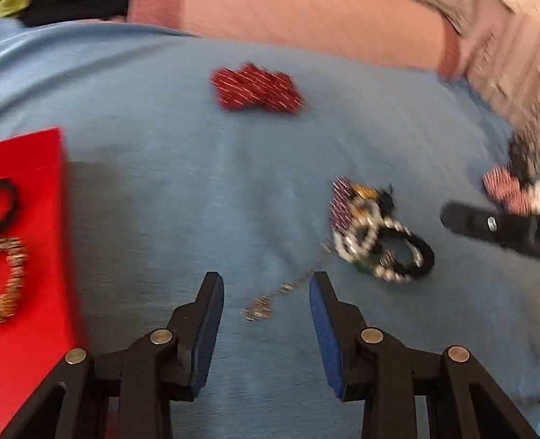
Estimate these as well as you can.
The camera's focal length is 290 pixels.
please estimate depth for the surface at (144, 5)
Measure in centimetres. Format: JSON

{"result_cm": 40}

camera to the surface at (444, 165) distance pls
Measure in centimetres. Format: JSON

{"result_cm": 34}

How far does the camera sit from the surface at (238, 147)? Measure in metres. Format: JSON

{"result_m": 0.26}

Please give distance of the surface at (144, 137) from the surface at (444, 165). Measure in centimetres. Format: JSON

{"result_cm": 36}

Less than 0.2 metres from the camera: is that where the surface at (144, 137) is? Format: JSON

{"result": false}

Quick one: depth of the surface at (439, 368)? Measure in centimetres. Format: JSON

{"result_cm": 7}

